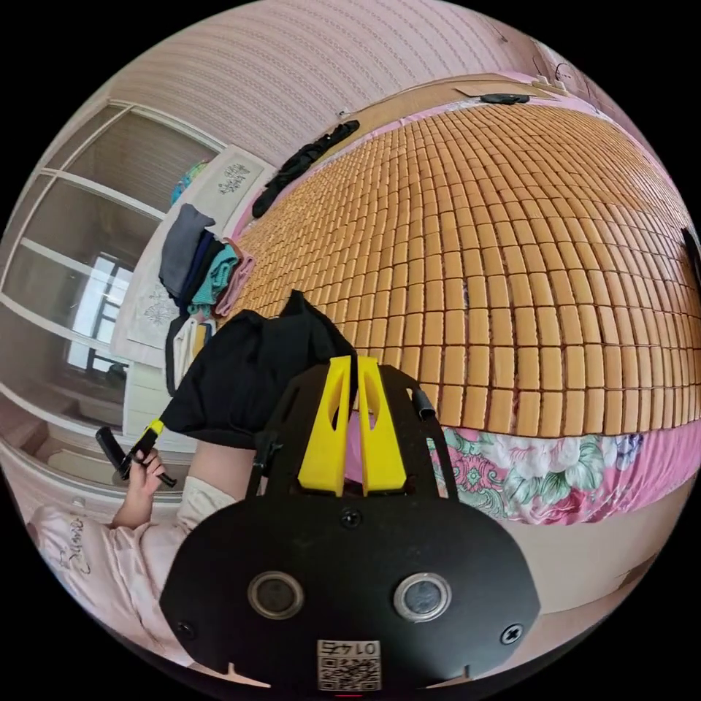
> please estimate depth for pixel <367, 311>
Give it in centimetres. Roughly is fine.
That's 29 cm.
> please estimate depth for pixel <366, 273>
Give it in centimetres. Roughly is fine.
That's 31 cm.
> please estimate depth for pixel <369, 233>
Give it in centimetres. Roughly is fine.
That's 33 cm.
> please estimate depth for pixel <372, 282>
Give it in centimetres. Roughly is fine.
That's 30 cm.
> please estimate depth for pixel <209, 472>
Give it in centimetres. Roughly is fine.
That's 39 cm.
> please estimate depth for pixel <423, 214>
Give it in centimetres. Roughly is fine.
That's 27 cm.
